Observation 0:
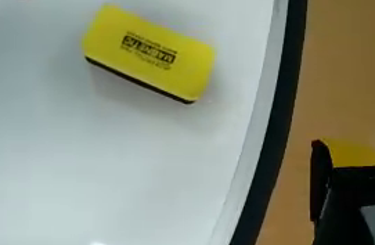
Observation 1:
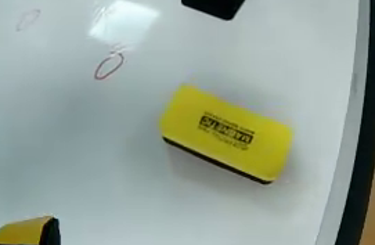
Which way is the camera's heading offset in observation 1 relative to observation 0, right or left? left
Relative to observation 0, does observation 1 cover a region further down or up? up
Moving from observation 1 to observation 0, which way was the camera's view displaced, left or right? right
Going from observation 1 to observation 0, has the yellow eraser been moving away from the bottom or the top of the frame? the bottom
